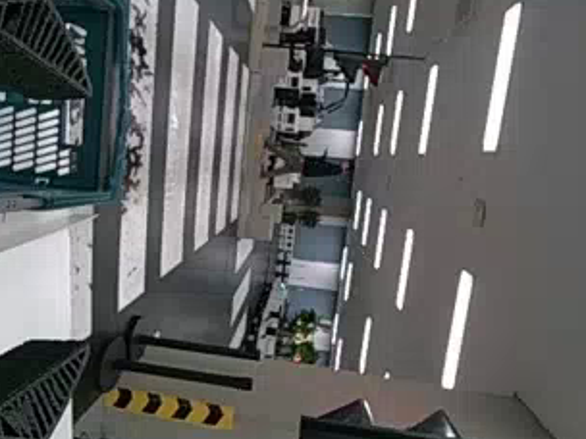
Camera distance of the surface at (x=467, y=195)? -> about 453 cm
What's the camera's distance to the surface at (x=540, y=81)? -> about 331 cm
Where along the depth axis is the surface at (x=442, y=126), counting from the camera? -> about 567 cm
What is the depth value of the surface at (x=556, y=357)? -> about 274 cm
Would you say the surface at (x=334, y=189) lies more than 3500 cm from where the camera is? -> no
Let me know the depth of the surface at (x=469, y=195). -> about 445 cm
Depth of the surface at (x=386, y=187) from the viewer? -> about 897 cm
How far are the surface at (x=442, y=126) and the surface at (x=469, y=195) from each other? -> about 157 cm
